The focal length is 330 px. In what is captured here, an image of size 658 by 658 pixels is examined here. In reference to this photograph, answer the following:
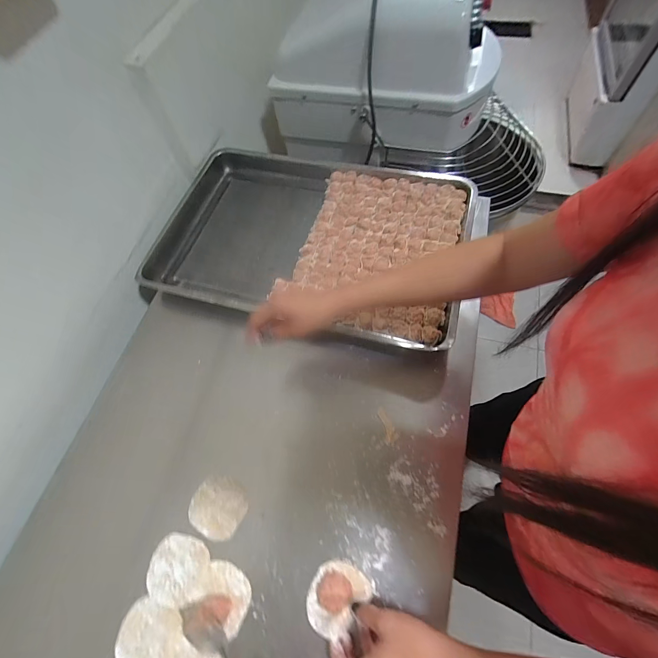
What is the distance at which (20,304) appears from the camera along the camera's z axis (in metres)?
0.624

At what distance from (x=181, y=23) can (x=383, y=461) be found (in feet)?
3.069

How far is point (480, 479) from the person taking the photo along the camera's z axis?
539 mm

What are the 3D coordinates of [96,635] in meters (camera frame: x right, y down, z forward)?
(-0.409, 0.541, 0.576)

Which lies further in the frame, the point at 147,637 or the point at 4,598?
the point at 4,598

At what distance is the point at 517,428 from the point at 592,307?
0.221m

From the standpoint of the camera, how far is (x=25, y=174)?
19.96 inches

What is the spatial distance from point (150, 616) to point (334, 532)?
0.852 feet

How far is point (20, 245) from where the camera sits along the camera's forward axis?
1.866ft

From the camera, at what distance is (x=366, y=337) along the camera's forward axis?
0.518 m

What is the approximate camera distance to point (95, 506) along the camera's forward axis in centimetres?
67.1

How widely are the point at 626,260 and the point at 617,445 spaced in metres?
0.121

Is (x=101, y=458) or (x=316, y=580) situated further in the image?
(x=101, y=458)

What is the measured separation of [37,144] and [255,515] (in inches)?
24.70

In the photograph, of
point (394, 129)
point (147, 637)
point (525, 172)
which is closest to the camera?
point (147, 637)

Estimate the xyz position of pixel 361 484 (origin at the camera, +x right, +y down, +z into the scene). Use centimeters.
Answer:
(4.7, 22.3, 46.6)

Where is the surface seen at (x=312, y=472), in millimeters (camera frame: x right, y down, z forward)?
(-24, 211, 480)

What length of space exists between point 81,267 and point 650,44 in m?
1.814

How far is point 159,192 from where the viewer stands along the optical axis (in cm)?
67.4

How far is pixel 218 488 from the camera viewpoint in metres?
0.485

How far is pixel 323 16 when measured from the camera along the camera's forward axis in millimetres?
567

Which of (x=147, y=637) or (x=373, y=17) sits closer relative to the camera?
(x=147, y=637)

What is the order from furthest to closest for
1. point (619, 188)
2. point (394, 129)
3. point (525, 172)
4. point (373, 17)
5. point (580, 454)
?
1. point (525, 172)
2. point (394, 129)
3. point (373, 17)
4. point (619, 188)
5. point (580, 454)
